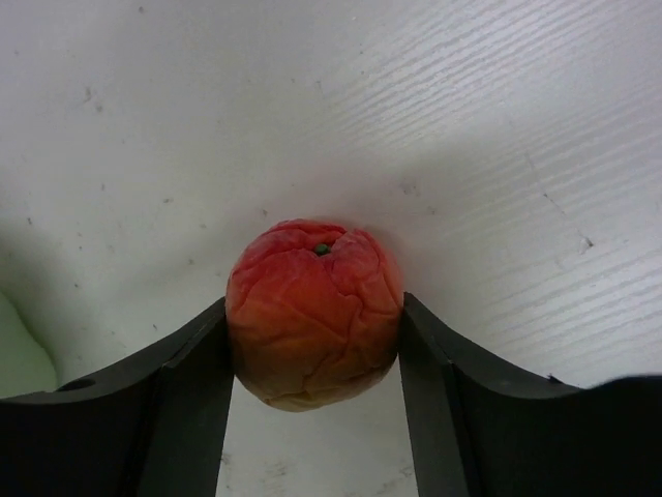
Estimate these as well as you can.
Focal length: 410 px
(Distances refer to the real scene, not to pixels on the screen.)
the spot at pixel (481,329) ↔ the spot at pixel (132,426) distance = 132 millimeters
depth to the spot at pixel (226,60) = 158 millimeters
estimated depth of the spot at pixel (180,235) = 184 millimeters
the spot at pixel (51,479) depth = 52 millimeters
